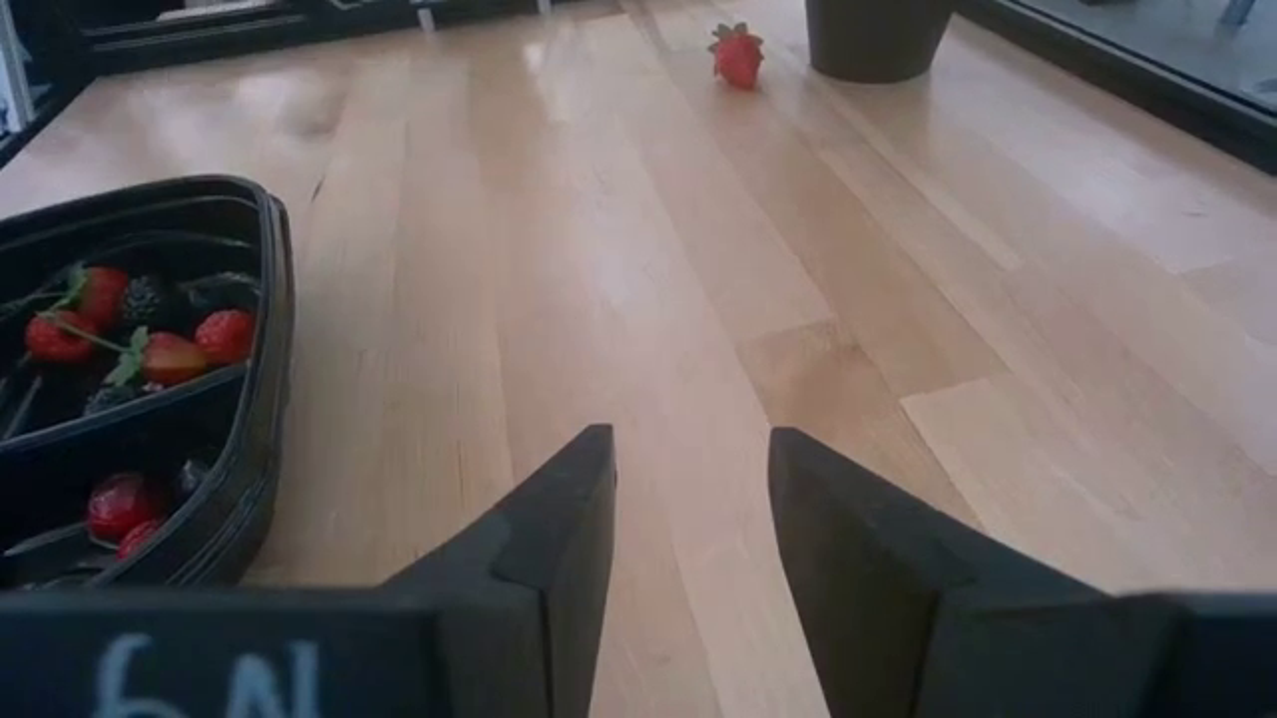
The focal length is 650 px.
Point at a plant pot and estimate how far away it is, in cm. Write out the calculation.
Position in the image: (870, 36)
Opposite edges: (811, 41), (938, 41)
Apparent span = 938 - 811 = 127 px
Physical span ≈ 7.9 cm
Depth = focal length * physical span / apparent span = 650 * 7.9 / 127 = 40.4 cm
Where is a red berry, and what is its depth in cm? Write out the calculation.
Position in the image: (60, 348)
Opposite edges: (60, 312), (60, 361)
Apparent span = 361 - 312 = 49 px
Physical span ≈ 2.1 cm
Depth = focal length * physical span / apparent span = 650 * 2.1 / 49 = 27.9 cm
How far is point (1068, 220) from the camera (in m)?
0.300
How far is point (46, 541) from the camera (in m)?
0.210
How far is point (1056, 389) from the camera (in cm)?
23.1
